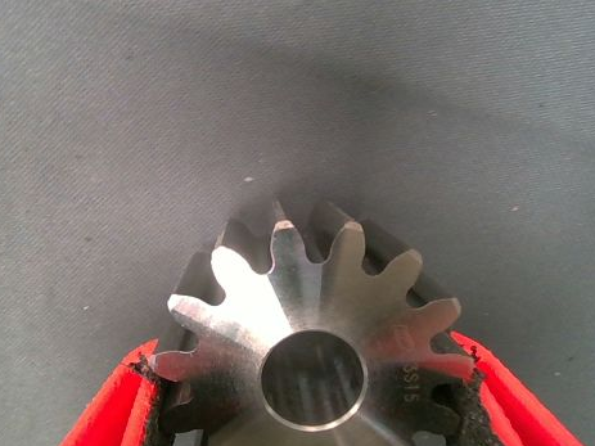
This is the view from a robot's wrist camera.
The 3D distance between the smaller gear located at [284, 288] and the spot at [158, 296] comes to 0.054 m.
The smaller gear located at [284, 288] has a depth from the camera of 0.073 m.
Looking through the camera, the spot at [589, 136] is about 0.123 m away.
